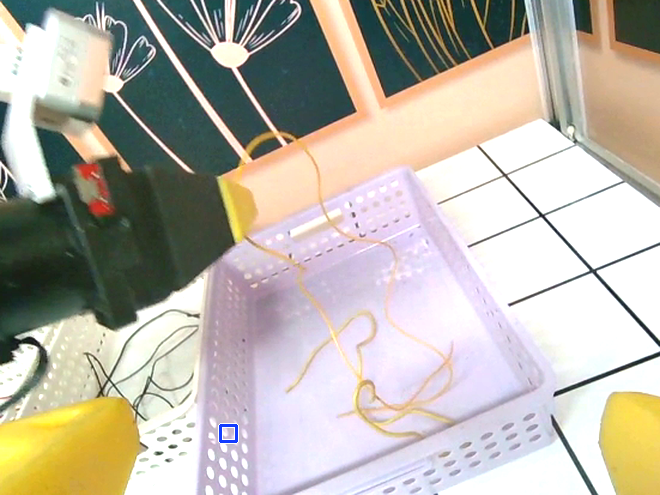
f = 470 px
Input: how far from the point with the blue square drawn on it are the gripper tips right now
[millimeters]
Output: approx. 343 millimeters
